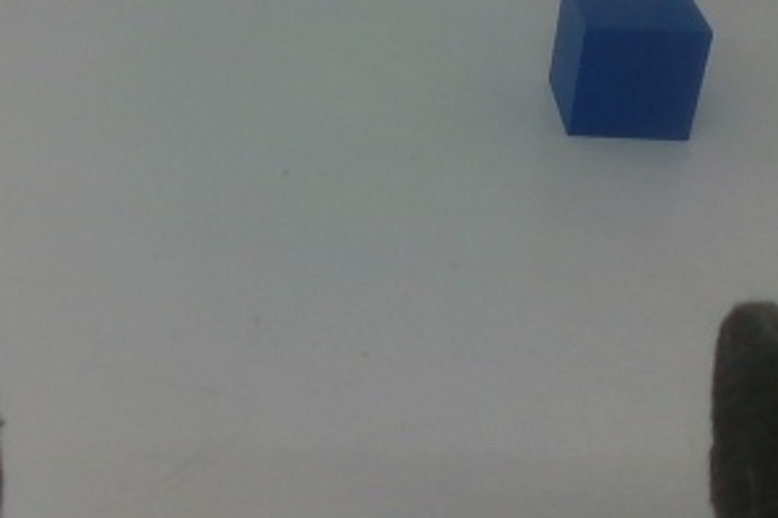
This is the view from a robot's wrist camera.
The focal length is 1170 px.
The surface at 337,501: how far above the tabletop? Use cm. Its height is 0.0 cm.
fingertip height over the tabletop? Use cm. The drop is 16.8 cm.
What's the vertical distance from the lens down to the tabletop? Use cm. The camera is at 25.1 cm.
